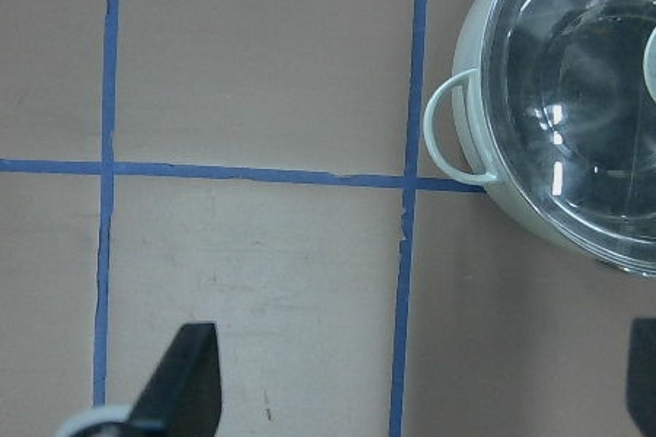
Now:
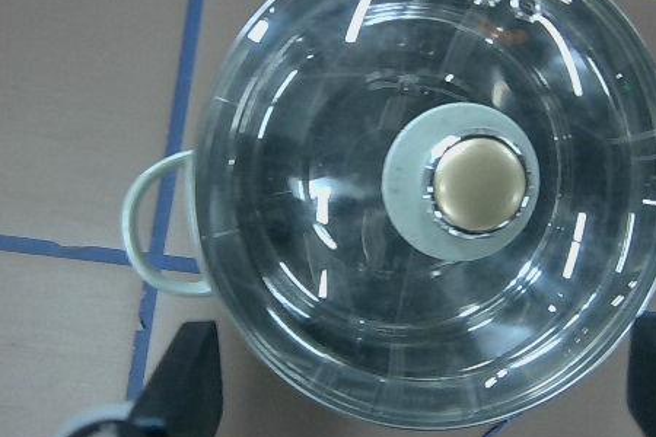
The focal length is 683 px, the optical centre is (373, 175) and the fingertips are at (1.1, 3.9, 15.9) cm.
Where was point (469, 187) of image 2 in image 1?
out of view
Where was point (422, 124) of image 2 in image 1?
out of view
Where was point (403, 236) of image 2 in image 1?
out of view
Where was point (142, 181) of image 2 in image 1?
[435, 98]
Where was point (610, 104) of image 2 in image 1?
out of view
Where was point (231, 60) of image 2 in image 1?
out of view
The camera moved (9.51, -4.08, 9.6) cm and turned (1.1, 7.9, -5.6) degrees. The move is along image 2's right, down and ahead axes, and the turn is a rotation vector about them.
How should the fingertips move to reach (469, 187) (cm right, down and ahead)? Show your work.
Match in image 1: out of view, so can't triangulate
Estimated depth ≈ 26.6 cm
Right of the camera = (x - centre x) × depth / focal length = (469 - 373) × 26.6 / 683 = 3.7 cm
Down from the camera = (y - centre y) × depth / focal length = (187 - 175) × 26.6 / 683 = 0.5 cm
Offset = (right, down, depth) - fingertips = (3.7, 0.5, 26.6) - (1.1, 3.9, 15.9) = (2.6, -3.4, 10.7) cm
Between the fingers? no
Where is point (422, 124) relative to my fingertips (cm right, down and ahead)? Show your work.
Match in image 1: out of view, so can't triangulate
Estimated depth ≈ 28.9 cm
Right of the camera = (x - centre x) × depth / focal length = (422 - 373) × 28.9 / 683 = 2.1 cm
Down from the camera = (y - centre y) × depth / focal length = (124 - 175) × 28.9 / 683 = -2.2 cm
Offset = (right, down, depth) - fingertips = (2.1, -2.2, 28.9) - (1.1, 3.9, 15.9) = (1.0, -6.1, 13.0) cm
Between the fingers? no
